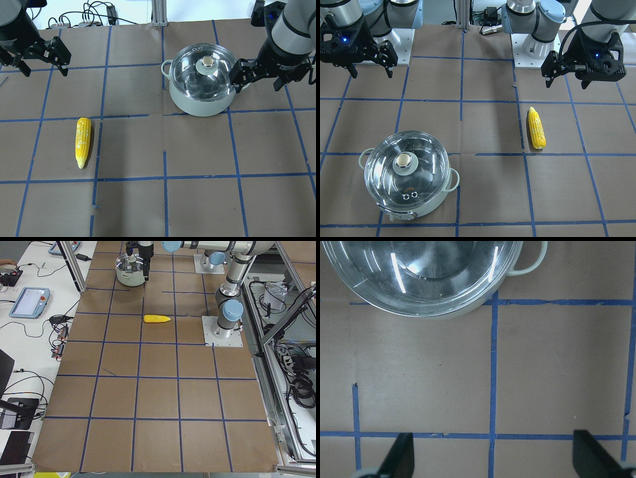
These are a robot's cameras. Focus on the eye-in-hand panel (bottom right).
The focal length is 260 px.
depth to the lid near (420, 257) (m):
0.413
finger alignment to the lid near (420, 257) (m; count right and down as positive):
[-0.094, -0.168]
